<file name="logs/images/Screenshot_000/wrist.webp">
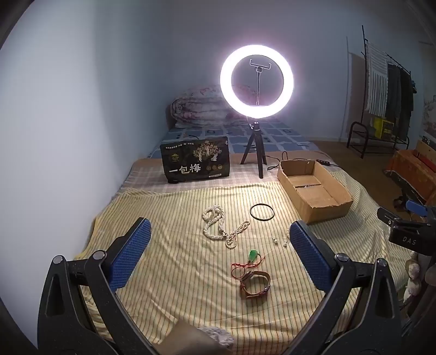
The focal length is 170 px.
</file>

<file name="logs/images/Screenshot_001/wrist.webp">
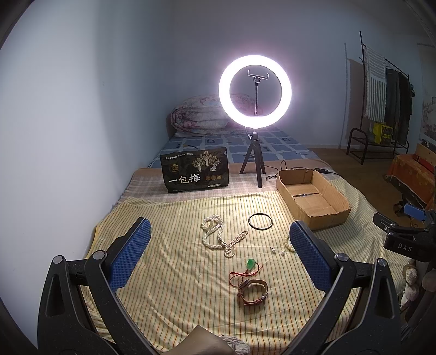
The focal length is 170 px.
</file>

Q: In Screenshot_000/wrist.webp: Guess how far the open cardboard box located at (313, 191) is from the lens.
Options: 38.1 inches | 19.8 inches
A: 19.8 inches
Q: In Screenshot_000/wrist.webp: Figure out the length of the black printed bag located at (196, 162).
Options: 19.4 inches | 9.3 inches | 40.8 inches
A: 9.3 inches
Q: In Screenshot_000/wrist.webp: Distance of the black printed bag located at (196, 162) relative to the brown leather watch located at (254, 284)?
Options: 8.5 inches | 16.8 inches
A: 16.8 inches
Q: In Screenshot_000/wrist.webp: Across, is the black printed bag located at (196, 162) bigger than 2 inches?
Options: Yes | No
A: Yes
